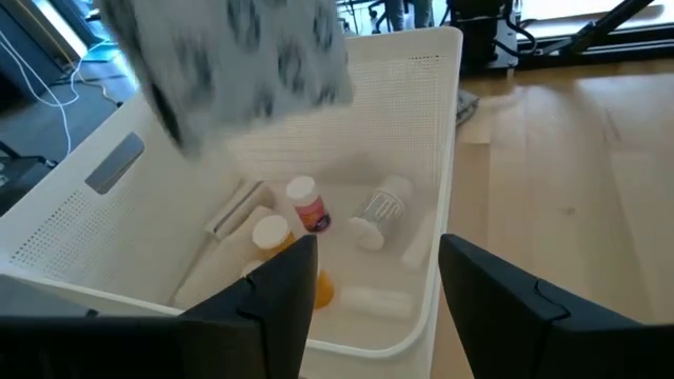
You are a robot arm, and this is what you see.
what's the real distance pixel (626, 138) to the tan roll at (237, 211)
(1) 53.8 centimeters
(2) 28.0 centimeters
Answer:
(1)
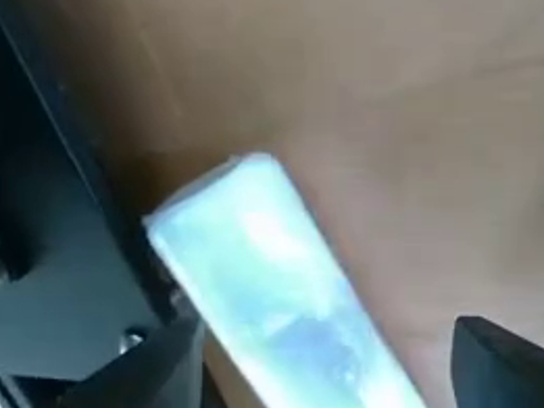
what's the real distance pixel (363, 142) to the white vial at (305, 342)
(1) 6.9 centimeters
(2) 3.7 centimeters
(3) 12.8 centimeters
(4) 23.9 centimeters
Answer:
(2)
